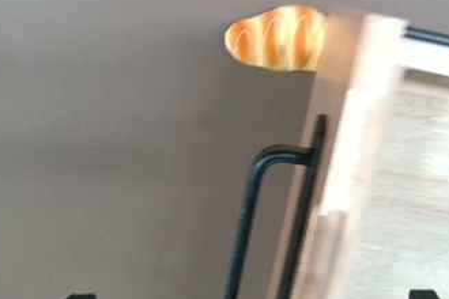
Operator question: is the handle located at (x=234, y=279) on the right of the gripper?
No
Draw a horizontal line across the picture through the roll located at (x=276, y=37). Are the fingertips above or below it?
Below
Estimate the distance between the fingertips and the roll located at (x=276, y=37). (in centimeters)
About 34.9 cm
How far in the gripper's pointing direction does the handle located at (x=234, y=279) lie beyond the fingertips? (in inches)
About 4.9 in
